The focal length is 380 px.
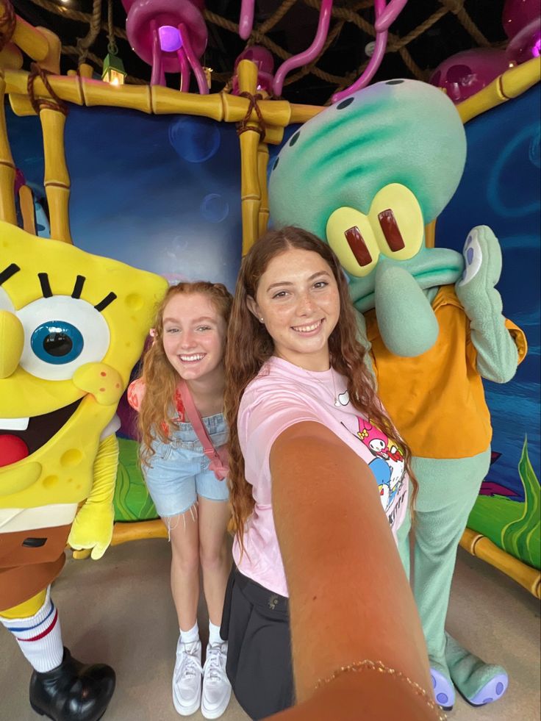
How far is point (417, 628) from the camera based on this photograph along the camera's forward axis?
314 mm

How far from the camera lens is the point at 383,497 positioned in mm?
719

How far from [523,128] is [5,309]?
1500 millimetres

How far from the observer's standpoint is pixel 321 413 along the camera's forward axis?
2.29 feet

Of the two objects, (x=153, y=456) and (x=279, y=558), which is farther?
(x=153, y=456)

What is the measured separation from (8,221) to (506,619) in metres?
2.15

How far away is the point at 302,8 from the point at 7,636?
11.9 feet

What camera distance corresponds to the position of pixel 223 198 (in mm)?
1354

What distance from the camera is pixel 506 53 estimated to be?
156cm

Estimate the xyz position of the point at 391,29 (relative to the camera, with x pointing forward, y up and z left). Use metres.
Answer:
(2.71, 2.33, -0.85)

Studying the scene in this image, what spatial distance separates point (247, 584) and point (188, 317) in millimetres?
626

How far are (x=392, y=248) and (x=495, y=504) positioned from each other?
1129mm

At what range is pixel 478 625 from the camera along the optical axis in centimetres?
138

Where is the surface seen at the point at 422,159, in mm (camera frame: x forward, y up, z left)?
(849, 444, -335)

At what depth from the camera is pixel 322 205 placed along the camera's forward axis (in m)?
0.90

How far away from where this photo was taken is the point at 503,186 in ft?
3.97

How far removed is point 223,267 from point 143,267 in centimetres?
28

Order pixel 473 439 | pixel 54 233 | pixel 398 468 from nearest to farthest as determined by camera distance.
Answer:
1. pixel 398 468
2. pixel 473 439
3. pixel 54 233

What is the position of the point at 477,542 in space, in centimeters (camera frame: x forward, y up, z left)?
(149, -70, -80)

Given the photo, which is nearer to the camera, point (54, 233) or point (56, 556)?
point (56, 556)

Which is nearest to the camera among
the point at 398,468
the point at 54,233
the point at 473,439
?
the point at 398,468

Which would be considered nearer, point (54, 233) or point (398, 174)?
point (398, 174)

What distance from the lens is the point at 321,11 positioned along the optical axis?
4.46ft
